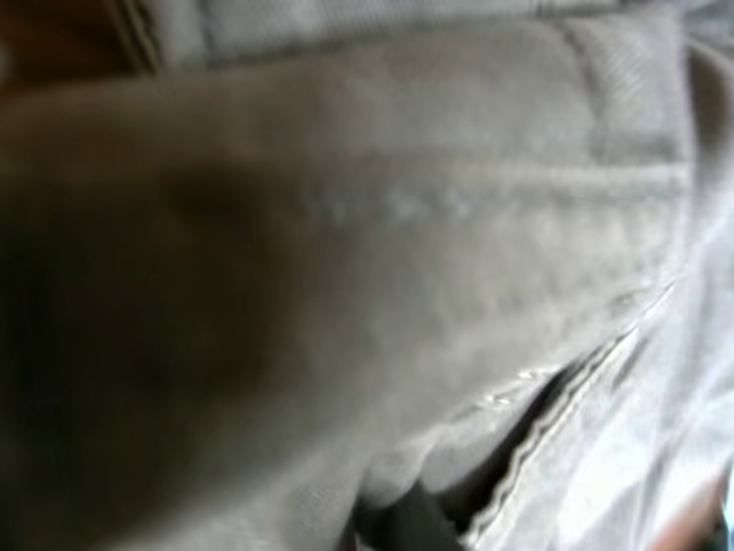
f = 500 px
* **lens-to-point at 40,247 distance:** 6.5 centimetres.
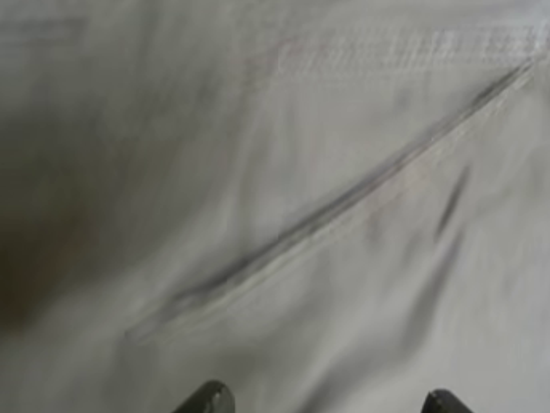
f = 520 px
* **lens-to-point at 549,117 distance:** 20.1 centimetres.
